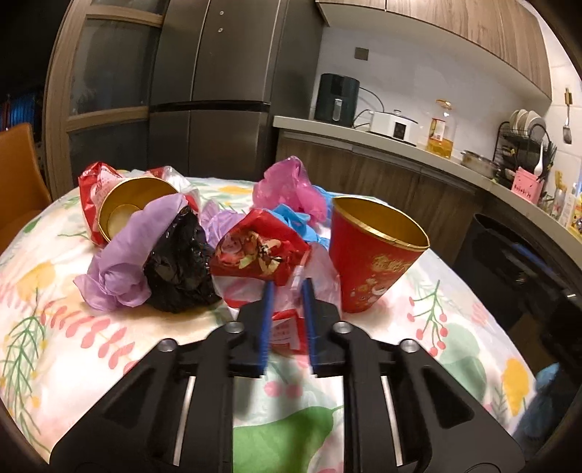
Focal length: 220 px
How much extra depth does point (317, 183) have over the black bag at pixel (178, 266)? Roughly is fine.

32 inches, approximately.

How much extra depth does the pink bag at pixel (291, 189) have over the upright red cup at pixel (375, 258)? Roughly is fine.

4 inches, approximately.

How much extra depth does point (452, 100) have over the red snack wrapper at pixel (260, 251)? Roughly is fine.

32 inches, approximately.

How much extra depth does point (447, 80) have over the purple bag at pixel (120, 266)? Roughly is fine.

30 inches, approximately.

Next, the distance between the pink bag at pixel (291, 189) and the tipped red-gold cup at pixel (127, 204). Roughly is fine.

The distance is about 7 inches.

Nearer to camera: point (110, 260), or point (128, 206)?

point (110, 260)

Give me the range from the camera to point (106, 206). Roughly is fine.

Its depth is about 5 inches.

Which is further off, point (433, 255) or the tipped red-gold cup at pixel (127, 204)?

Point (433, 255).

